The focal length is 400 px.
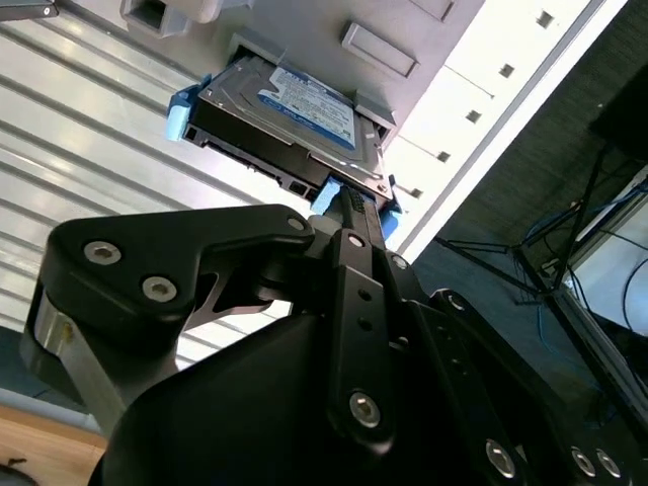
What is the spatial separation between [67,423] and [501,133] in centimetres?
95.7

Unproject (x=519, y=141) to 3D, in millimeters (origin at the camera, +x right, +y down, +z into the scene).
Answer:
(566, -283, 1145)

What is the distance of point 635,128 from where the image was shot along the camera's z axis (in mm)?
1095

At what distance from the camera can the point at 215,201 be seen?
0.37 meters

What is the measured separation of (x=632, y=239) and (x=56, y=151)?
4.613 ft

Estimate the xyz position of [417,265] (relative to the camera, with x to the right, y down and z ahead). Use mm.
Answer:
(326, 89, 1380)

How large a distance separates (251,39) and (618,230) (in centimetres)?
126.6

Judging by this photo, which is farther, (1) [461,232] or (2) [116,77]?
(1) [461,232]

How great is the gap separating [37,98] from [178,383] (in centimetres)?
36.3

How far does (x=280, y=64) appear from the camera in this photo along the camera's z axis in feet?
0.92

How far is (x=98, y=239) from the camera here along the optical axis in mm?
81

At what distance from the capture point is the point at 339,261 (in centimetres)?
11.0

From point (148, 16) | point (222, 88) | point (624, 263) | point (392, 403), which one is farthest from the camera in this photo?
point (624, 263)

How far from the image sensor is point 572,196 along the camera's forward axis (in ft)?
4.05

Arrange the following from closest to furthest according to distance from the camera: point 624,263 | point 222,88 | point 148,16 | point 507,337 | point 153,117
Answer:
point 222,88, point 148,16, point 153,117, point 624,263, point 507,337

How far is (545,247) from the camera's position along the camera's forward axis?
1.28m

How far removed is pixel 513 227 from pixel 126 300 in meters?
1.39

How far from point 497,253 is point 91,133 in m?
1.21

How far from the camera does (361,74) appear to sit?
29.9 centimetres

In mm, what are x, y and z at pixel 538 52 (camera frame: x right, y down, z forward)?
(160, -140, 296)

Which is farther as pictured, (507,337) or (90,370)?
(507,337)

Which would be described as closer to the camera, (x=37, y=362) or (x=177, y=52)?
(x=37, y=362)

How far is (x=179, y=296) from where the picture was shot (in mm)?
78
